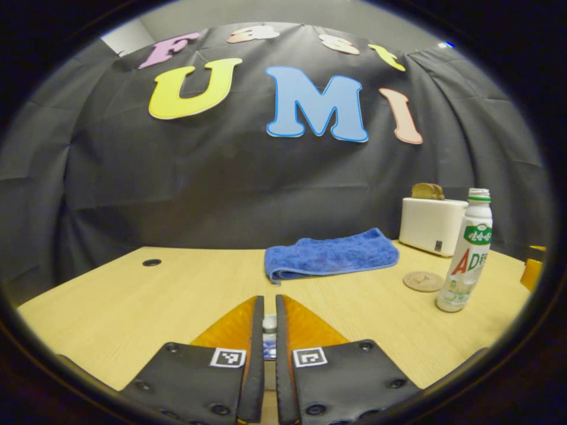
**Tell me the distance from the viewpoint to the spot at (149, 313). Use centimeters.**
~20.4 cm

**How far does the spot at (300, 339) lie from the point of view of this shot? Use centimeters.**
~7.6 cm

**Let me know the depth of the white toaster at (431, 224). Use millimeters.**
~404 mm

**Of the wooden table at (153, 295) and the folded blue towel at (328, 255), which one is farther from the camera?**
the folded blue towel

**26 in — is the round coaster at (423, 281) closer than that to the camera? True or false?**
true

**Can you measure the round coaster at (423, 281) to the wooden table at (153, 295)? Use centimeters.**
~52.2 cm

